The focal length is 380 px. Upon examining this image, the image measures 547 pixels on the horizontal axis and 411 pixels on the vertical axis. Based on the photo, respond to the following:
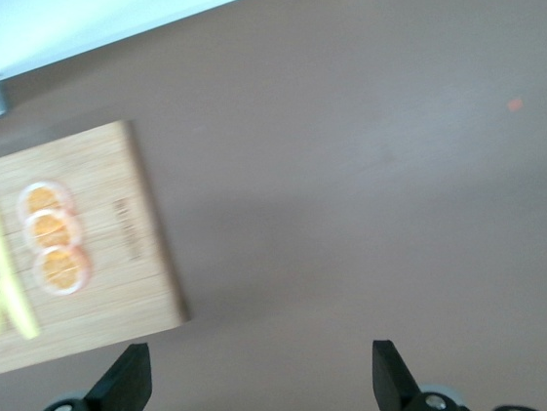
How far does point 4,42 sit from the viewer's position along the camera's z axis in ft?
1.455

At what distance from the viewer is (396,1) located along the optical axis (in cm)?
39.9

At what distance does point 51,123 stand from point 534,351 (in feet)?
1.992

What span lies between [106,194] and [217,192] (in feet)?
0.401

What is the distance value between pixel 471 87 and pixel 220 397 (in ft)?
1.472

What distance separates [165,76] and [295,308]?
0.987 ft

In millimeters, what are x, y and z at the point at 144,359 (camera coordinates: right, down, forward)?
(-50, 60, 146)

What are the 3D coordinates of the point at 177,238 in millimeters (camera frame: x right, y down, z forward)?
(-109, 38, 437)

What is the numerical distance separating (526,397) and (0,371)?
23.88 inches

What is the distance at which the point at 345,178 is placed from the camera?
41.4 cm

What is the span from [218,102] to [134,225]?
0.166 meters

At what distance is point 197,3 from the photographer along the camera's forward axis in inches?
16.50

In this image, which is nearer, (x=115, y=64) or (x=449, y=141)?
(x=449, y=141)

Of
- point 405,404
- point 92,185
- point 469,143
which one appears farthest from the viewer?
point 92,185

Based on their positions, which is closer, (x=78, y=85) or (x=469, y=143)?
(x=469, y=143)

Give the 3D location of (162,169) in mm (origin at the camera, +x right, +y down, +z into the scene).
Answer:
(-126, -41, 435)

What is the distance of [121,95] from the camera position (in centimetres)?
43.6

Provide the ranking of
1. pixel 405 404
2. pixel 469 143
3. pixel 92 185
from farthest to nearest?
pixel 92 185 → pixel 469 143 → pixel 405 404

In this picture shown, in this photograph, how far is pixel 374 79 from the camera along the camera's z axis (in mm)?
405

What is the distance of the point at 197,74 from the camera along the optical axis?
1.396 feet

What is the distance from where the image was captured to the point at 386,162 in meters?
0.409

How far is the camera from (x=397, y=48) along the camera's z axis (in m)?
0.401

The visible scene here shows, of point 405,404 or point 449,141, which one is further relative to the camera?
point 449,141
